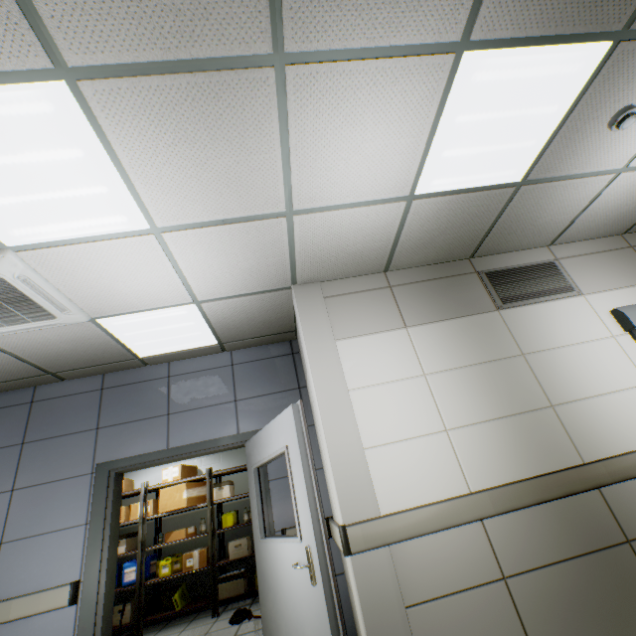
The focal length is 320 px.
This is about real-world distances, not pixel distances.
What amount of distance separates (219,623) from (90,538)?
3044mm

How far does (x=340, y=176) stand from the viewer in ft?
7.48

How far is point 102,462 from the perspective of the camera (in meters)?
3.59

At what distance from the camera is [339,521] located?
8.00 feet

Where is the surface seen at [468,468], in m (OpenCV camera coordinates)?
(1.20, 1.20, 2.54)

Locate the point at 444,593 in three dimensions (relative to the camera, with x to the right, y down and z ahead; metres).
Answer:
(0.86, 1.87, 2.15)

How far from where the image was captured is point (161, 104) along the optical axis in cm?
167

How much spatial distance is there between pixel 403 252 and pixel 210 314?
2148mm

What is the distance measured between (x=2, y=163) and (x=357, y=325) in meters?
2.71

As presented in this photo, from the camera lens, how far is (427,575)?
2.20 metres

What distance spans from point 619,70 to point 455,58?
1.19 metres

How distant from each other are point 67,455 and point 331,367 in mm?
3286

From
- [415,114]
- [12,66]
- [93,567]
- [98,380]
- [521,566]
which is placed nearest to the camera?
[12,66]

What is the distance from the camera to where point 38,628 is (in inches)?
115

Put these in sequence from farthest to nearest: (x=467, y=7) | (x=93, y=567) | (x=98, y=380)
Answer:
(x=98, y=380), (x=93, y=567), (x=467, y=7)

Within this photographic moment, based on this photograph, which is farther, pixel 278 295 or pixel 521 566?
pixel 278 295

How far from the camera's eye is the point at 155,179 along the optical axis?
2.01 metres

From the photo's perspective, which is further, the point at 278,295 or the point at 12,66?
the point at 278,295

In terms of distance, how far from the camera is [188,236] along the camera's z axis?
2455 millimetres

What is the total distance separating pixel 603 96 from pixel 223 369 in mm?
4374

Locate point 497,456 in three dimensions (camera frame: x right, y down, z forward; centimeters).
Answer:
(146, 113, 259)

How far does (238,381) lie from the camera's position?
412cm
